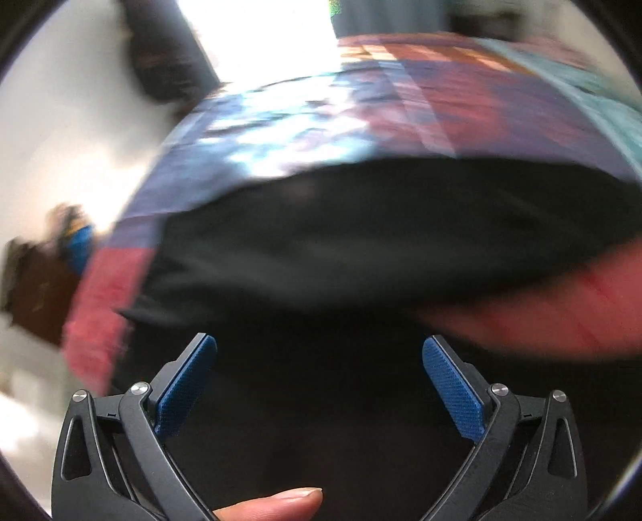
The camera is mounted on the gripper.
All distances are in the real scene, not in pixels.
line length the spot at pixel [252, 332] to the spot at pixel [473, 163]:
26 cm
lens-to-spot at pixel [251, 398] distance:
15 cm
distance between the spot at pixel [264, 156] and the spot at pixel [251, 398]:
32 cm
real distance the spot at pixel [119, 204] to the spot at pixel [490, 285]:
211 cm
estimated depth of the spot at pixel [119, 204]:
140 cm
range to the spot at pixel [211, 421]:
15 cm
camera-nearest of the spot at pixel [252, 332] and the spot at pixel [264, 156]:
the spot at pixel [252, 332]
